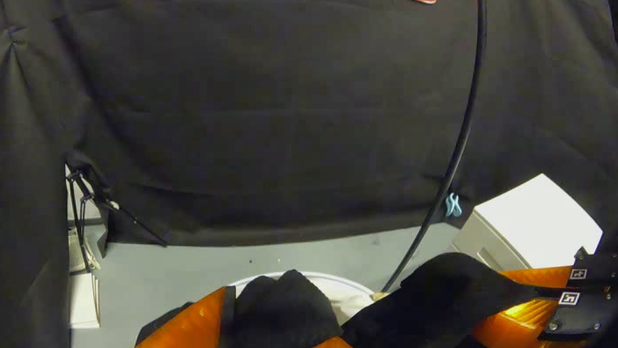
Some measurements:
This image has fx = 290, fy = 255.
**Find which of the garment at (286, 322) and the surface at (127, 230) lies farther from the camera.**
The surface at (127, 230) is farther.

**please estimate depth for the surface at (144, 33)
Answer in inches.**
Somewhere near 19.1 in.

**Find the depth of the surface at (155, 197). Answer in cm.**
Depth: 78.3 cm.

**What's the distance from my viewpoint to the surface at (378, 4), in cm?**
That's 61.0 cm.

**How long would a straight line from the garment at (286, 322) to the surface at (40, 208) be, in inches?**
~30.5 in

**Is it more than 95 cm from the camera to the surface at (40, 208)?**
no

